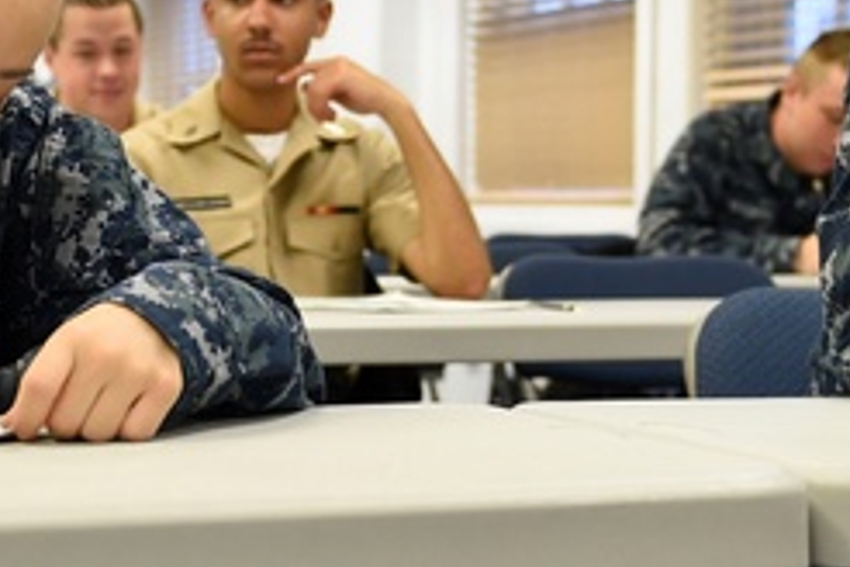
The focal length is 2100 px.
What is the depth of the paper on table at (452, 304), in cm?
272.8
